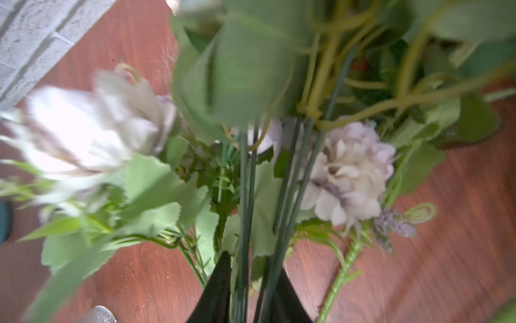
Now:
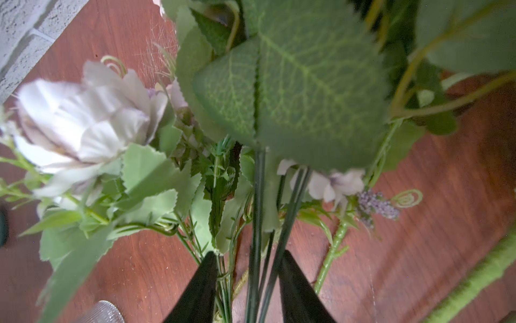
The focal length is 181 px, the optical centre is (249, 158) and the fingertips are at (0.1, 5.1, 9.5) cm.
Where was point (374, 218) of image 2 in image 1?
[391, 240]
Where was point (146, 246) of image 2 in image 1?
[147, 252]
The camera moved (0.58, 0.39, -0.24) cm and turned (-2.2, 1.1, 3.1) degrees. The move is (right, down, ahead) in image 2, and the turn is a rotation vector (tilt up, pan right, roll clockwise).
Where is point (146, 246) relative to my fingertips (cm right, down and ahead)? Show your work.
Match in image 1: (147, 252)
Lens distortion: small
With the camera's turn undone = (147, 252) rotated by (2.2, -1.1, -3.1) degrees = (149, 250)
Parallax in y = 250 − 246 = 4 px, too small to triangulate
Depth ≈ 22.8 cm
Right of the camera ≈ -12.9 cm
Down from the camera ≈ 10.3 cm
Offset = (right, down, depth) − fingertips = (-12.9, 10.3, 22.8) − (0.1, 5.1, 9.5) = (-13.0, 5.2, 13.3) cm
If I closed now, would that point be between the fingertips? no
